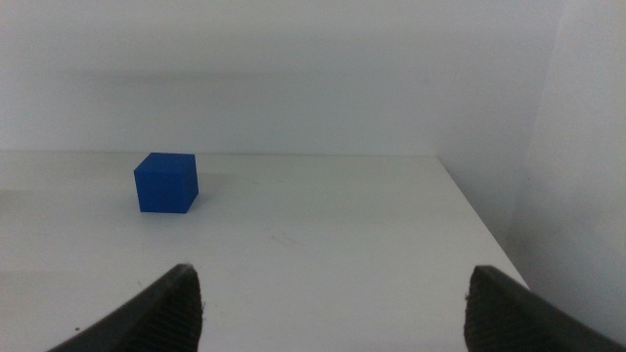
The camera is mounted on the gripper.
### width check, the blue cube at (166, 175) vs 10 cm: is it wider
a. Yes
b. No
b.

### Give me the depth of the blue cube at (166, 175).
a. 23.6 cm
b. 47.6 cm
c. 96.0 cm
b.

